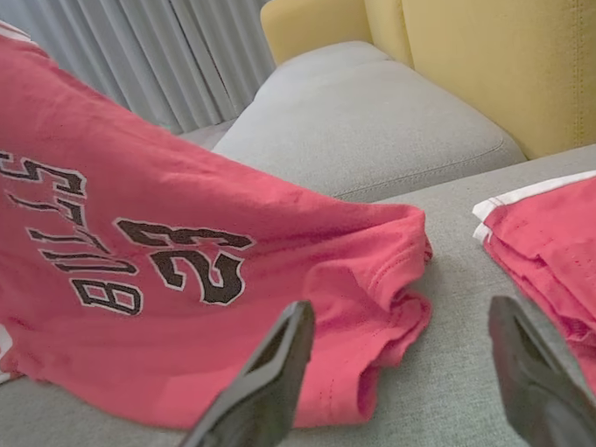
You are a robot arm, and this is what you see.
**Question:** Tell me: pixel column 360, row 150 or pixel column 179, row 161, which is nearer the camera? Answer in JSON.
**Answer:** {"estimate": "pixel column 179, row 161"}

**Question:** What is the depth value of pixel column 232, row 62 (mm)? Answer in JSON.
**Answer:** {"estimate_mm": 3547}

**Question:** between pixel column 487, row 15 and pixel column 308, row 410 which is further from camera
Answer in JSON.
**Answer:** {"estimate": "pixel column 487, row 15"}

**Question:** Calculate the distance from pixel column 179, row 161 to pixel column 360, row 150. Give it in mm. Answer in JSON.
**Answer:** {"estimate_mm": 408}

**Question:** Let me know the depth of pixel column 229, row 40. Give it in mm. Answer in JSON.
**Answer:** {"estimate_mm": 3494}

**Question:** camera to pixel column 86, row 31 distance pls
Give it in mm. Answer in JSON.
**Answer:** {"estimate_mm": 3526}

**Question:** What is the direct line distance between pixel column 487, row 15 and pixel column 308, row 410 (mm)? Answer in JSON.
**Answer:** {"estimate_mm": 681}

